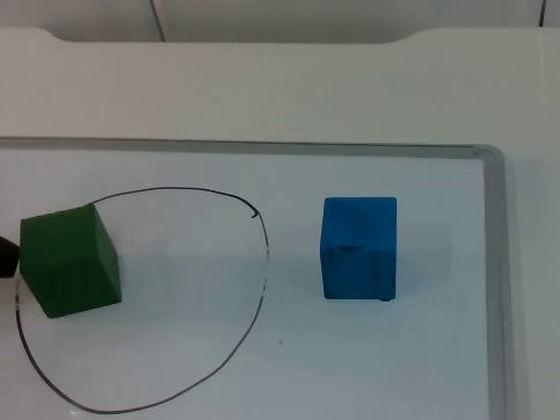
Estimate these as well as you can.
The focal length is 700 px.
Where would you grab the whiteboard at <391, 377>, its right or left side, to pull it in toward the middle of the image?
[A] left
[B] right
A
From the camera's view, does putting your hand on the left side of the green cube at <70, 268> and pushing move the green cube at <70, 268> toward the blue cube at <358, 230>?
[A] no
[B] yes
B
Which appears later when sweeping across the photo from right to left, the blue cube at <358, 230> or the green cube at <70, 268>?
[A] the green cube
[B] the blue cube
A
